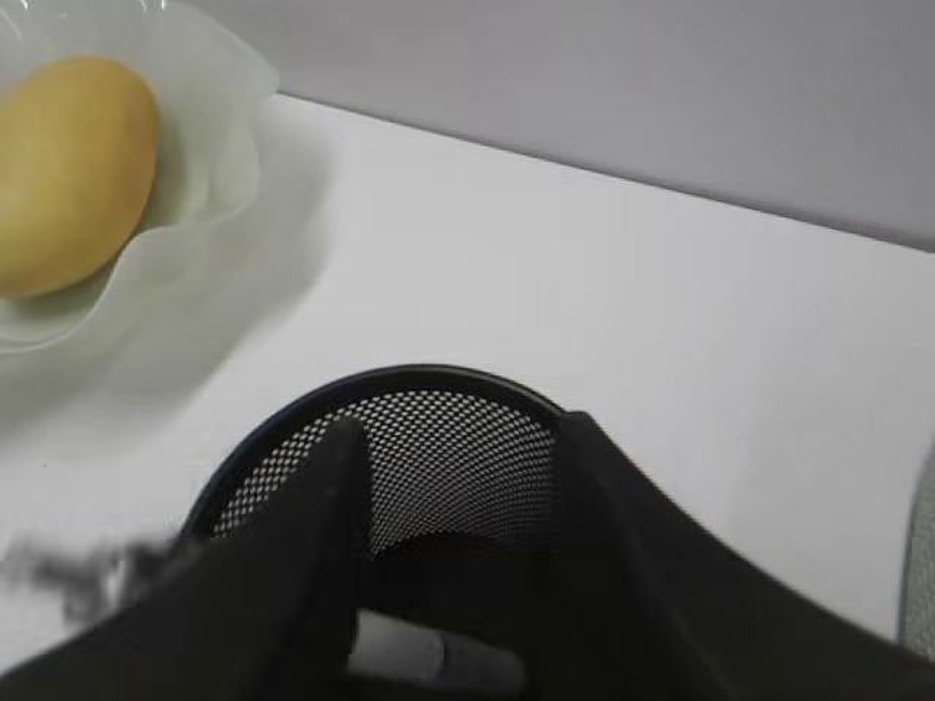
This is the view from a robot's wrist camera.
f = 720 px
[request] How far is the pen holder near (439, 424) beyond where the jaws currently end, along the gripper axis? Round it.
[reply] The axial distance from the jaws to the pen holder near (439, 424) is 4 cm.
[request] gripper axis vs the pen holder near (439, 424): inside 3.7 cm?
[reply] Yes
